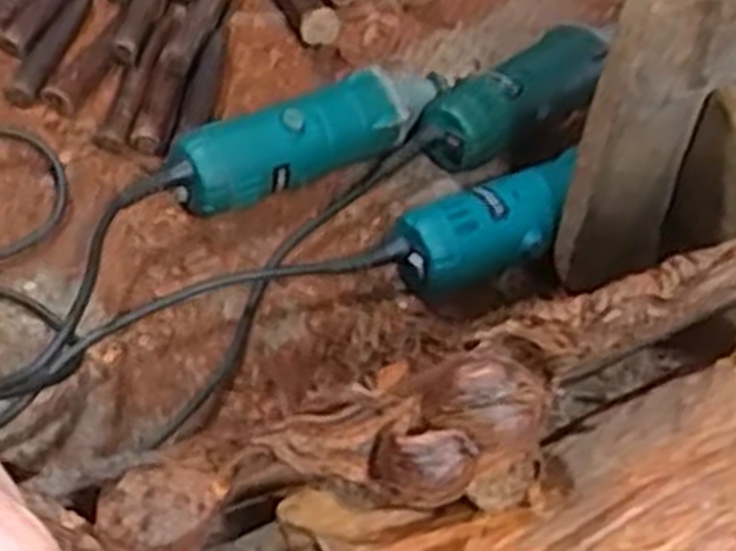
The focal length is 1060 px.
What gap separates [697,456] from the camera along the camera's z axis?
0.275 meters

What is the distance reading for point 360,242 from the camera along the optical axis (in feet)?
2.153

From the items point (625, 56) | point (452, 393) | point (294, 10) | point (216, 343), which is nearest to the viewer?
point (452, 393)

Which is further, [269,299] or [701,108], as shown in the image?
[269,299]

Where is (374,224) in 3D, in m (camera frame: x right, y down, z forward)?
(0.004, -0.032, 0.661)

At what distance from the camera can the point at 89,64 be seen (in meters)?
0.705

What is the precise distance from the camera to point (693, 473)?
0.894 ft

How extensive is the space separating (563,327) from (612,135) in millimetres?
253

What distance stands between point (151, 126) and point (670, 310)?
453mm

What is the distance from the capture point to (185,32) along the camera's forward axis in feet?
2.224

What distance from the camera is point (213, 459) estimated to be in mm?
294

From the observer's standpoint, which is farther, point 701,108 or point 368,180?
point 368,180

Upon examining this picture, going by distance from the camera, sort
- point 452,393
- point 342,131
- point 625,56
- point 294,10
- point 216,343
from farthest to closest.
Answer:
point 294,10 → point 342,131 → point 216,343 → point 625,56 → point 452,393

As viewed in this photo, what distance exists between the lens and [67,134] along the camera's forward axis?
0.672 meters

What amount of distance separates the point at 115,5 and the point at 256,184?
0.199 m

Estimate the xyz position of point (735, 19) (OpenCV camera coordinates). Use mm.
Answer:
(170, -119, 494)

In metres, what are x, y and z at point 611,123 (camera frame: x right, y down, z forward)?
(0.120, -0.076, 0.527)

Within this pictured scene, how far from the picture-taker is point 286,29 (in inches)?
29.38

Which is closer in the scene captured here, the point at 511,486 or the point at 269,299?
the point at 511,486

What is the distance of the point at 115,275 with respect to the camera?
61.3cm

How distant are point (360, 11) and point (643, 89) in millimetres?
310

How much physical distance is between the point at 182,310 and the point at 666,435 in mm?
365

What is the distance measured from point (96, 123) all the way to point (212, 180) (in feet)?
0.383
